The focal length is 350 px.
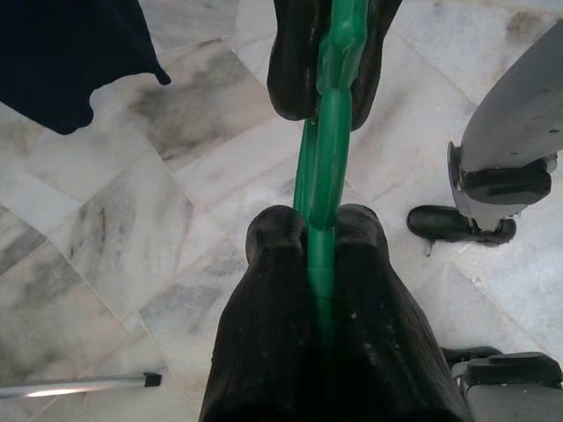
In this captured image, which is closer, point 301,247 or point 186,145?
point 301,247

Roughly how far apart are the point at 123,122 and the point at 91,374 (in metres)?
0.609

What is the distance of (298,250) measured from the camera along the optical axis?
0.246 ft

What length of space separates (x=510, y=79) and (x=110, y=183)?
862 mm

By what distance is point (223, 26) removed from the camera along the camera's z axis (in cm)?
92.9

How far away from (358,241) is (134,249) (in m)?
0.831

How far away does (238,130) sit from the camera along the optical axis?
842mm

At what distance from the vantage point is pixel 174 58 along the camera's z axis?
935mm

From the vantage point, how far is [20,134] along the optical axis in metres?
0.976

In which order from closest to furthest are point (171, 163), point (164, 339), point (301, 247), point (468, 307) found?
point (301, 247), point (468, 307), point (164, 339), point (171, 163)

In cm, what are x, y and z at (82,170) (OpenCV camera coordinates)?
(-52.2, -11.7, 90.5)

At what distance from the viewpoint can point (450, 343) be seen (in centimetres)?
63.1

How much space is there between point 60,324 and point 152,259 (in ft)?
0.886

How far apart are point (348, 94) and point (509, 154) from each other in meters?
0.306

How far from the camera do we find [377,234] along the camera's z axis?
79 millimetres

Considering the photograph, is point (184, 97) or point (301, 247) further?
point (184, 97)

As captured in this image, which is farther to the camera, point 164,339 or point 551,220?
point 164,339

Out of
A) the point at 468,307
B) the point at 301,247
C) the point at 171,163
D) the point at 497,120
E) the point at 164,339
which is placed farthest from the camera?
the point at 171,163

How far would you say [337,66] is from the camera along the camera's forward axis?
6.9cm

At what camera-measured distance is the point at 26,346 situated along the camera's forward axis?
2.688ft

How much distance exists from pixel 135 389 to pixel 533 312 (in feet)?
2.573

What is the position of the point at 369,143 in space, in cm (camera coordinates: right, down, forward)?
(18.4, -15.3, 75.9)

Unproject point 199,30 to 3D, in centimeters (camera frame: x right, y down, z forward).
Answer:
(-22.8, -49.9, 94.1)
